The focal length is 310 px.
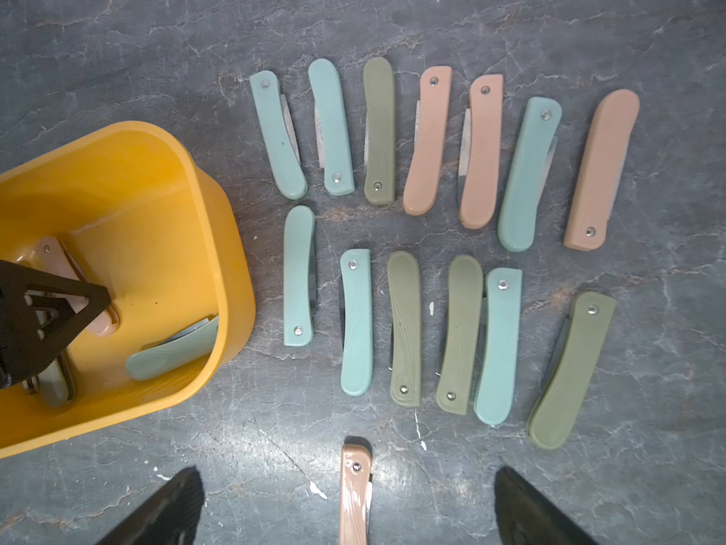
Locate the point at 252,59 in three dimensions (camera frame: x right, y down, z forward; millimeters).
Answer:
(-92, -164, 249)

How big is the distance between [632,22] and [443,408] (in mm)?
283

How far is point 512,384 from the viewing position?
21.2cm

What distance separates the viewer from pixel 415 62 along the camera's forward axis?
0.233 m

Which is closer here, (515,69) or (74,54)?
(515,69)

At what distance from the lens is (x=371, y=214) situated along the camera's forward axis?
0.232m

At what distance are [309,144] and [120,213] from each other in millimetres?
174

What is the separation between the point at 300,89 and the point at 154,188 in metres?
0.141

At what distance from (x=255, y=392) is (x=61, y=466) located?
19.2 centimetres

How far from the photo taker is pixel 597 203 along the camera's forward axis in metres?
0.209

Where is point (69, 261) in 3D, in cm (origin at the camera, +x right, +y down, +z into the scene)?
(-24.3, -0.8, 24.0)

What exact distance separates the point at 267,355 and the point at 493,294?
174mm

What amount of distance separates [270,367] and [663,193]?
0.301 meters

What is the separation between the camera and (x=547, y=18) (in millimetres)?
225

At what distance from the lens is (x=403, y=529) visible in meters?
0.224

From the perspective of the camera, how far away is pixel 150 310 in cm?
24.6

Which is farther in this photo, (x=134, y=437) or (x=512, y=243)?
(x=134, y=437)

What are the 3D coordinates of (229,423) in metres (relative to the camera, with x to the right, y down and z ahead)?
(-0.108, 0.113, 0.240)

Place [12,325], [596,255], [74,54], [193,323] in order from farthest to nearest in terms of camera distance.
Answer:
1. [74,54]
2. [193,323]
3. [596,255]
4. [12,325]

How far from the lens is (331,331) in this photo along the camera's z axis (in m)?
0.235

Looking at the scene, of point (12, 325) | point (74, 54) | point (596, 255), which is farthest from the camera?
point (74, 54)

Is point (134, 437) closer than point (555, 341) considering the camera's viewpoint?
No

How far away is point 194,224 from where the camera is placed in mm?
247
